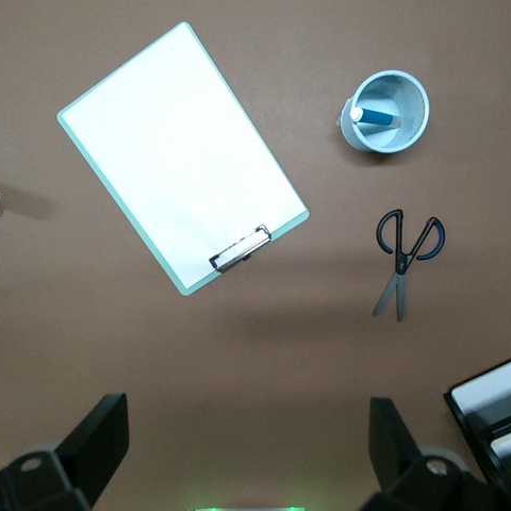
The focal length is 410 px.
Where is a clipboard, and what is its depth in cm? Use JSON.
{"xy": [162, 130], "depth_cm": 56.6}
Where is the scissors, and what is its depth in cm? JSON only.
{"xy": [402, 260], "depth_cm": 59.2}
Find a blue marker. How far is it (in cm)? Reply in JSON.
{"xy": [367, 116], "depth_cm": 47.5}
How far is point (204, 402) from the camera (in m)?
0.640
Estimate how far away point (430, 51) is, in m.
0.545
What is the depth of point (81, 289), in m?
0.610
